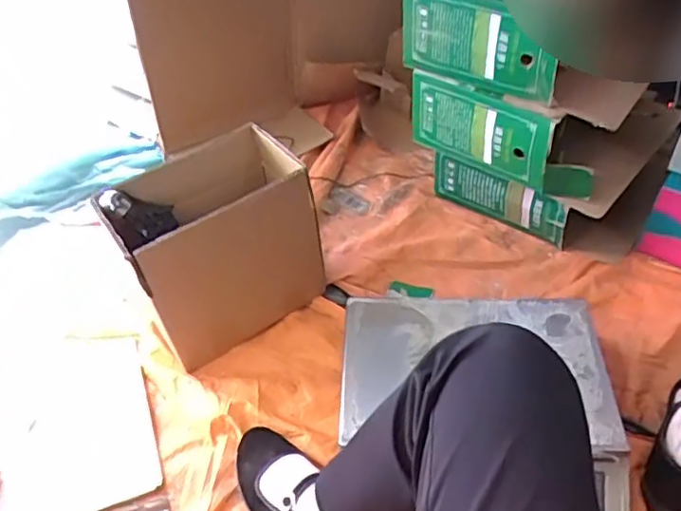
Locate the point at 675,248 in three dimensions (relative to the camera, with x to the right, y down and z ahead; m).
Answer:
(0.552, -0.012, 1.034)

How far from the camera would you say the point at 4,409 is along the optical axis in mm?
913

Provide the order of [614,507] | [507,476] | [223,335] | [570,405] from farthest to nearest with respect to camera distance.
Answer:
[223,335], [614,507], [570,405], [507,476]

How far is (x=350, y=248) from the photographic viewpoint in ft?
3.555

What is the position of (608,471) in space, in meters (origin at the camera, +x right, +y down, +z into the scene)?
(0.308, 0.248, 0.723)

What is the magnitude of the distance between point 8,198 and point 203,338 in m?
0.604

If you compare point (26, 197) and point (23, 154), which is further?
point (23, 154)

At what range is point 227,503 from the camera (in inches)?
31.07

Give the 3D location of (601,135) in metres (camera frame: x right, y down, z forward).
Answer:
(0.406, -0.186, 0.976)

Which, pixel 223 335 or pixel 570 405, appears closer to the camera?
pixel 570 405

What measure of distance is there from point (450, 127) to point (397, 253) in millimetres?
230

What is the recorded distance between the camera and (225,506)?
787 mm

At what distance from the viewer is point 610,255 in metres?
1.079

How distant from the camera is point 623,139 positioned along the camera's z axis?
104.4 centimetres

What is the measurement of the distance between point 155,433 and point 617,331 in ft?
2.274

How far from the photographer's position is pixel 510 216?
113.6cm

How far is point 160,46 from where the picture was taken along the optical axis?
46.95 inches

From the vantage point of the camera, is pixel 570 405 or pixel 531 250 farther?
pixel 531 250

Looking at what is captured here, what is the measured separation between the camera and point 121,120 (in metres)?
1.394

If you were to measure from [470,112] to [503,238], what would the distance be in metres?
0.241

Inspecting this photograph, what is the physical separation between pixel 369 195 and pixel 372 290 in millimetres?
263

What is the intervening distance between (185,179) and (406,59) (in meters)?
0.426

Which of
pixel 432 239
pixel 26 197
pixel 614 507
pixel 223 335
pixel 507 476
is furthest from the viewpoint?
pixel 26 197
